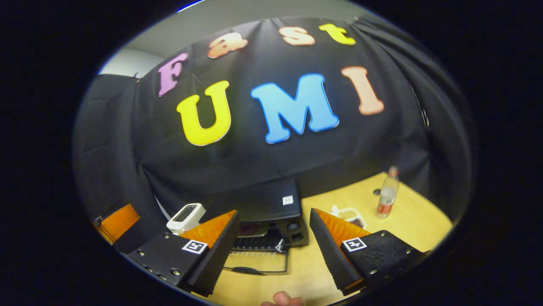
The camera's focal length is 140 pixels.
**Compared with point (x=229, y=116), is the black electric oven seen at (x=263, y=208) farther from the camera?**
no

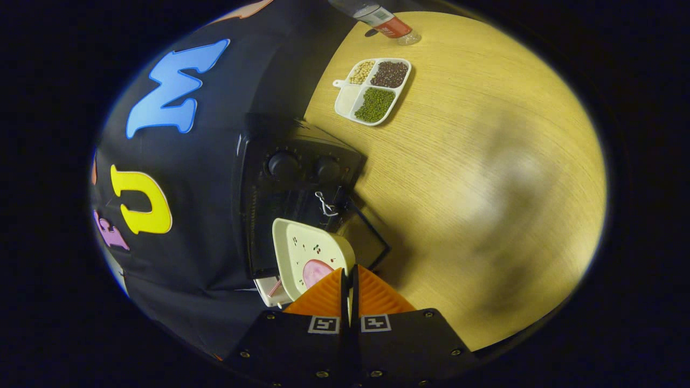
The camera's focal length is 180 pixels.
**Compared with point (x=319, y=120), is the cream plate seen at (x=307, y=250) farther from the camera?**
no

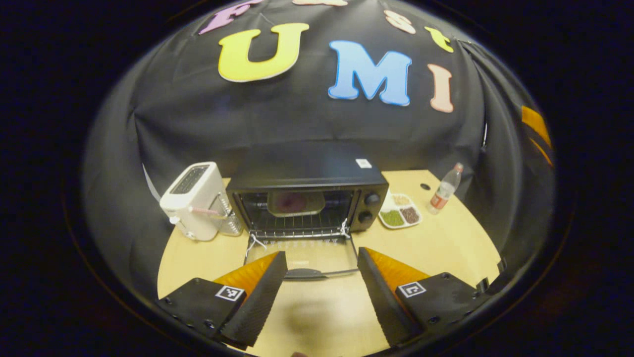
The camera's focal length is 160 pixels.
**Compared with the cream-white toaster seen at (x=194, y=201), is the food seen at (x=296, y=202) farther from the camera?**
yes

